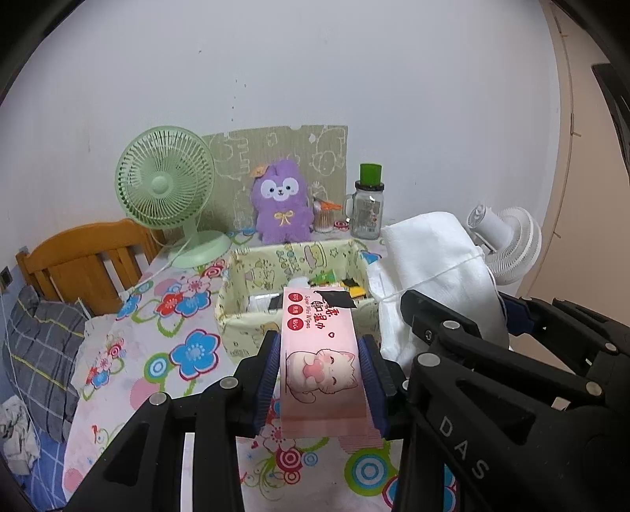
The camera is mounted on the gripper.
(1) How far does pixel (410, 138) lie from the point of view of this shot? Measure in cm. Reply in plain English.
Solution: The camera is separated from pixel (410, 138) by 59.9 cm.
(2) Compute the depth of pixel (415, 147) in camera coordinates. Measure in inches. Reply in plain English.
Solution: From the lens, pixel (415, 147) is about 24.3 in away.
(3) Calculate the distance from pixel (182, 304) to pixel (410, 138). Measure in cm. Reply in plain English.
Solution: Pixel (410, 138) lies at a distance from pixel (182, 304) of about 73.0 cm.
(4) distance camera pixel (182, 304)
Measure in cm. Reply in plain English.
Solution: From the lens, pixel (182, 304) is about 40.8 cm away.
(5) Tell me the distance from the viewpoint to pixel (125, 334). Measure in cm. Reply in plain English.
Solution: Pixel (125, 334) has a depth from the camera of 33.1 cm.
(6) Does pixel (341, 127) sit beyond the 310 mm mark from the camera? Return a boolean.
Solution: True
